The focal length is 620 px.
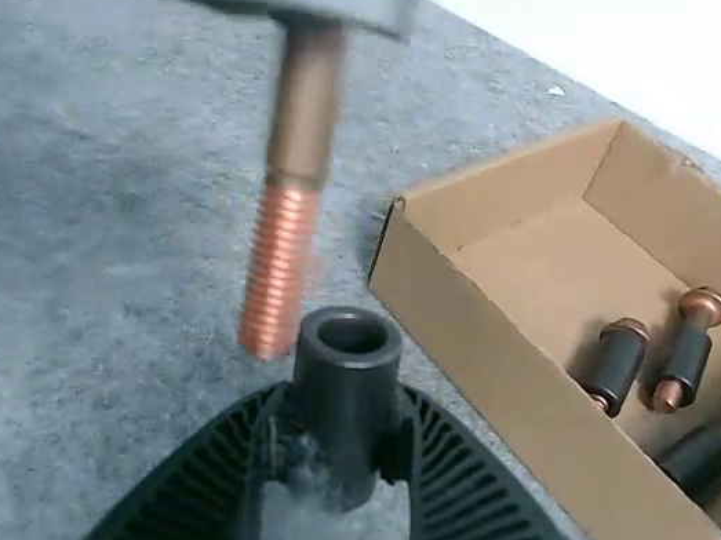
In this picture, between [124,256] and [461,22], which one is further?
[461,22]

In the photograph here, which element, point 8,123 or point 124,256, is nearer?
point 124,256

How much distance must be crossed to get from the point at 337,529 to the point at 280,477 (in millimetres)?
93

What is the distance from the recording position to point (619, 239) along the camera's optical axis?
323 mm

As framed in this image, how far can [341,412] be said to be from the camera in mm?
108

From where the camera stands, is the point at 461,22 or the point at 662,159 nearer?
the point at 662,159

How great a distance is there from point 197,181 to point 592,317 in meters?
0.189

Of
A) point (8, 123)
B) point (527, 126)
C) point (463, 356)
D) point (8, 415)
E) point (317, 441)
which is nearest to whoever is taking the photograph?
point (317, 441)

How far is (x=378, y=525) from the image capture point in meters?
0.195

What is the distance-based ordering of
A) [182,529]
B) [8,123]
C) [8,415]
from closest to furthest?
[182,529]
[8,415]
[8,123]

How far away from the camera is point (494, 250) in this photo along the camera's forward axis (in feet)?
0.967

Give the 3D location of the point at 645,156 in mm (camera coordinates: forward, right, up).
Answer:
(303, 139, 56)

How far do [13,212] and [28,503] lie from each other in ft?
0.399

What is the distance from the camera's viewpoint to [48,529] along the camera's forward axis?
0.571ft

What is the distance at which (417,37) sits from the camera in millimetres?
437

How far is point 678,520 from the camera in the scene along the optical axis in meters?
0.174

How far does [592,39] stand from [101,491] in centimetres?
40.9

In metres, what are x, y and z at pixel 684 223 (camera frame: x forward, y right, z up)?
(0.300, 0.157, 0.022)

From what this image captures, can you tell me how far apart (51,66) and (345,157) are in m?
0.155

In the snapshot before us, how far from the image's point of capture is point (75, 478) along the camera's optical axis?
0.606 feet

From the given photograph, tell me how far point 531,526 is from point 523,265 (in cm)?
21.7

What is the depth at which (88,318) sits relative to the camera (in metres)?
0.223

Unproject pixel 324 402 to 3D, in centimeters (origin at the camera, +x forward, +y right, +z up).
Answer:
(10.8, -0.6, -2.3)
